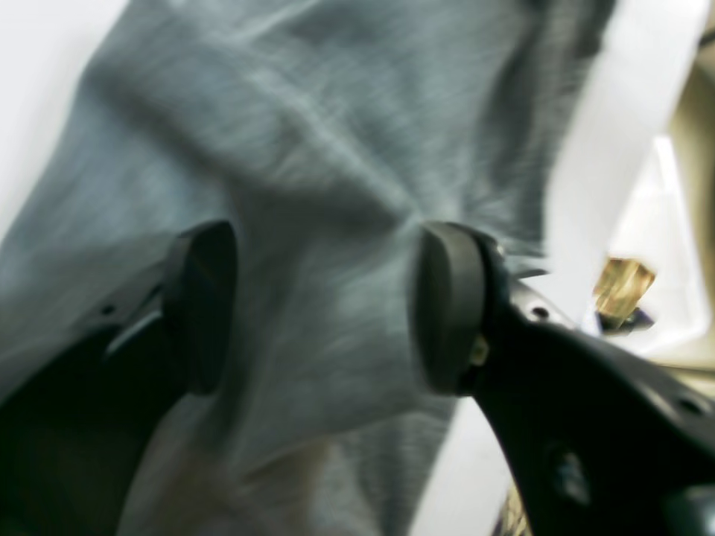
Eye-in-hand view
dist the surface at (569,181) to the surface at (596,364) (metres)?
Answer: Roughly 0.213 metres
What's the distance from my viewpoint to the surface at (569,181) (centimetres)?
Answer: Roughly 24.7 centimetres
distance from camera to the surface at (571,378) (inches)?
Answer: Roughly 2.7 inches
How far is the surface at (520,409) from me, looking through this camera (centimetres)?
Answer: Roughly 8.0 centimetres
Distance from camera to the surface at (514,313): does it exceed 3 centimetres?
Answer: Yes
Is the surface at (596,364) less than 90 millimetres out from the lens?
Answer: Yes
